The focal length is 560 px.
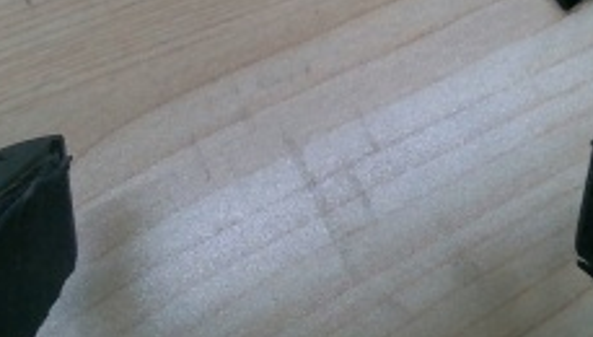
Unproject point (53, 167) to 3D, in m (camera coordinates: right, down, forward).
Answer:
(-0.036, 0.000, 0.081)

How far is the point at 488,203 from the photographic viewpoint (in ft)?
0.405

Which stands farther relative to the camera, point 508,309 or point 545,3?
point 545,3

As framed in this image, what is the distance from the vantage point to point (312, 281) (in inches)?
4.62

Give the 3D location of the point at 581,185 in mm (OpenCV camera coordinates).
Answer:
(62, 3, 125)

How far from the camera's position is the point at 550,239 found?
12.1 centimetres

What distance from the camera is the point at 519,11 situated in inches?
5.43

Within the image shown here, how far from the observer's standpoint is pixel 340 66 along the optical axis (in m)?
0.131

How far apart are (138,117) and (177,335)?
0.156 feet

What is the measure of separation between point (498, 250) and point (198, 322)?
6.3cm

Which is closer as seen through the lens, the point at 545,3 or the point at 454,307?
the point at 454,307

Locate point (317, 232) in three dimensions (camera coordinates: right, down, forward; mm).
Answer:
(4, 13, 120)

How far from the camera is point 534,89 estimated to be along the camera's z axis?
132 millimetres

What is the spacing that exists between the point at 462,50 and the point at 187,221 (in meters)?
0.075

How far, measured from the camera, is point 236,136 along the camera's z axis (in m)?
0.125

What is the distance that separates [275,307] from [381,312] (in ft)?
0.070

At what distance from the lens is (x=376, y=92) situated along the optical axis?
13.0cm

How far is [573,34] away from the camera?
0.448 feet

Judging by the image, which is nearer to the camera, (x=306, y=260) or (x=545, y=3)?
(x=306, y=260)

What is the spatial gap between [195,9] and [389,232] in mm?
69

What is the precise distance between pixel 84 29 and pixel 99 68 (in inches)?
0.45
